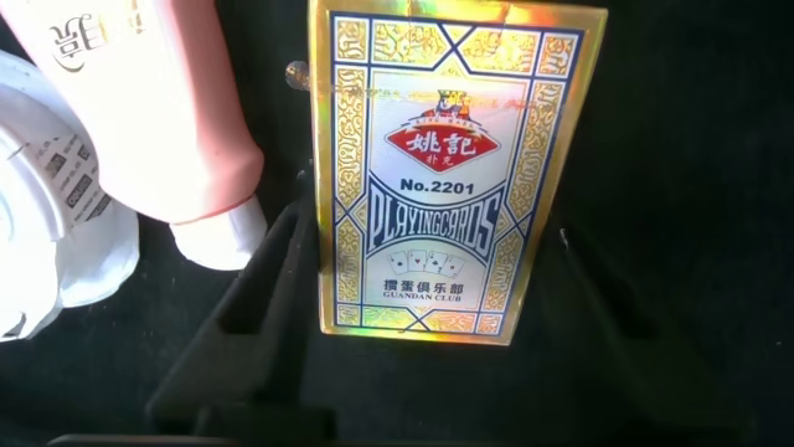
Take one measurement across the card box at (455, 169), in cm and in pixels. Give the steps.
Real span ≈ 6.0 cm
Edge pixels: (316, 161), (558, 176)
Span in the image = √((558 - 316)² + (176 - 161)²) = 242 px
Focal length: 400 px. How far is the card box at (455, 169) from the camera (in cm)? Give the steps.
Depth = focal length · real span / span in the image = 400 · 6.0 / 242 = 9.9 cm
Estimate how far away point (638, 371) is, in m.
0.07
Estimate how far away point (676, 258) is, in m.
0.12
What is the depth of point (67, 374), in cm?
19.4
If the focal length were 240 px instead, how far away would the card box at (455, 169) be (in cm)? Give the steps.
Depth = focal length · real span / span in the image = 240 · 6.0 / 242 = 6.0 cm
